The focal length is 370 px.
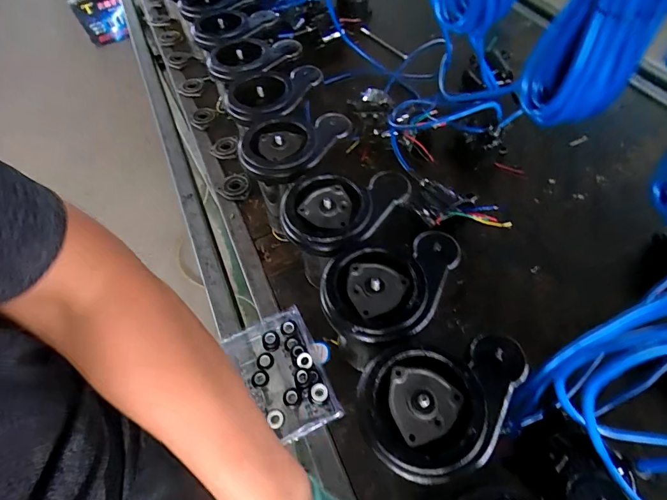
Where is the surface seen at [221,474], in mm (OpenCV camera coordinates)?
(-84, 170, 281)

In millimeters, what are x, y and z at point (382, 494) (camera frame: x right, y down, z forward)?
(59, 295, 450)

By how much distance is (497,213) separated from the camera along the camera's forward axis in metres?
0.62

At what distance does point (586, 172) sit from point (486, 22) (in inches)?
18.67

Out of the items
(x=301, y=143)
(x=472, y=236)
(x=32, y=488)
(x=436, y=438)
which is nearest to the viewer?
(x=32, y=488)

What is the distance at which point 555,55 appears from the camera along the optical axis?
0.28m

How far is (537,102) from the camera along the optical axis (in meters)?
0.31

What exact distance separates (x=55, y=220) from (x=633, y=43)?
390 mm

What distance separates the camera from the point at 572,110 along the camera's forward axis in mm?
291

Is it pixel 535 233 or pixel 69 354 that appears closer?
pixel 69 354

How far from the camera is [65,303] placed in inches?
9.77

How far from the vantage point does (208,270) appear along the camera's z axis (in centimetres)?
64.5

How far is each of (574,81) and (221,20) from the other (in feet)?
2.29

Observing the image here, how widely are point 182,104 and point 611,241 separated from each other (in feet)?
3.11

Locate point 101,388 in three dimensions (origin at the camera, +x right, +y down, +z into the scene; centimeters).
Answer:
(-16.9, 10.1, 27.1)

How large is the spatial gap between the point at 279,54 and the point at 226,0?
0.23 m

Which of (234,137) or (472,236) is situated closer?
(472,236)

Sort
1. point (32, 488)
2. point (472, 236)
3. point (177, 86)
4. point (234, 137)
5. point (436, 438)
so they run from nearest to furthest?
point (32, 488) → point (436, 438) → point (472, 236) → point (234, 137) → point (177, 86)

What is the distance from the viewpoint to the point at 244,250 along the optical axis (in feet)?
2.18

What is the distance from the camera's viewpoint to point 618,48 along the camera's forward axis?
0.814 feet

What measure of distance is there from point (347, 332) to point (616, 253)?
53.9 cm

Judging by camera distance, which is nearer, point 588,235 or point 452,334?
point 452,334

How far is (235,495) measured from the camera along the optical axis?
0.926 ft
